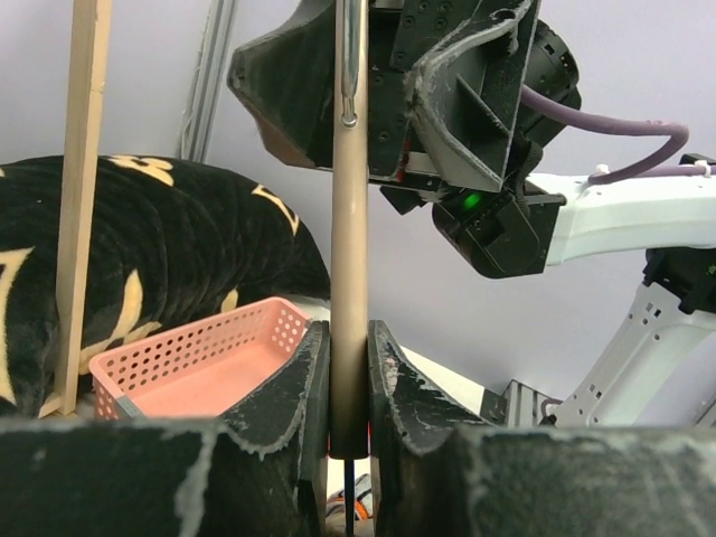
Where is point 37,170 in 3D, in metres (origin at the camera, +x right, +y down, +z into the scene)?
(-0.354, -0.108, 0.529)

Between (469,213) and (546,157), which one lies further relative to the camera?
(546,157)

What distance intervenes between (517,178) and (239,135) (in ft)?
2.361

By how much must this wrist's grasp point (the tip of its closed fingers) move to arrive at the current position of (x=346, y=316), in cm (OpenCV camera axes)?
(-0.1, -0.6, -1.6)

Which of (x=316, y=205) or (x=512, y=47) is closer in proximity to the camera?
(x=512, y=47)

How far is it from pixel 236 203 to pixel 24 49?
1.039ft

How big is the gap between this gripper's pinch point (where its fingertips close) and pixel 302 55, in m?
0.103

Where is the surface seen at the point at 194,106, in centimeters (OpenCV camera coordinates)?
(-31.0, -30.6, 91.1)

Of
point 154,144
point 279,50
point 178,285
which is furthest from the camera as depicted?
point 154,144

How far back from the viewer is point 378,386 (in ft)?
0.310

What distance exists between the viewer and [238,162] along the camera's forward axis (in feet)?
3.090

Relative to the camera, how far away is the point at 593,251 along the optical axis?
0.367 meters

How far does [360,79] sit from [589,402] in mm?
481

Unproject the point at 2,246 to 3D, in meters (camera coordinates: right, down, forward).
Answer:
(-0.304, -0.019, 0.409)

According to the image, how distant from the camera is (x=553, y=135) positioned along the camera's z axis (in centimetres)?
31.5

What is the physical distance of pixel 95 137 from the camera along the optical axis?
0.376 meters

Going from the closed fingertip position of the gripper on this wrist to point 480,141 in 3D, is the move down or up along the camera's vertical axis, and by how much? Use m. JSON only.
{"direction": "up", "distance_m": 0.070}

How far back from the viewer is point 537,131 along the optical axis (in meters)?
0.308

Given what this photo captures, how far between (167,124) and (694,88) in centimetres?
84.2

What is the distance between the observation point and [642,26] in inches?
25.71

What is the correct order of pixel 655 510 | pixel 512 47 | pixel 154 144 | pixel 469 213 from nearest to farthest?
pixel 655 510
pixel 512 47
pixel 469 213
pixel 154 144

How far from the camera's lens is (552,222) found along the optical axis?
0.332 m

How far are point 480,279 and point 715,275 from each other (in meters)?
0.447

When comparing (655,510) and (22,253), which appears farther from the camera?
(22,253)

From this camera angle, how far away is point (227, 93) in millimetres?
903

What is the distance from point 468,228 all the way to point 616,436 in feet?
0.941

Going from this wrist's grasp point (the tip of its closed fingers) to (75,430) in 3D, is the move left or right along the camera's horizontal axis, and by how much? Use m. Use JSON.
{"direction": "left", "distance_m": 0.018}
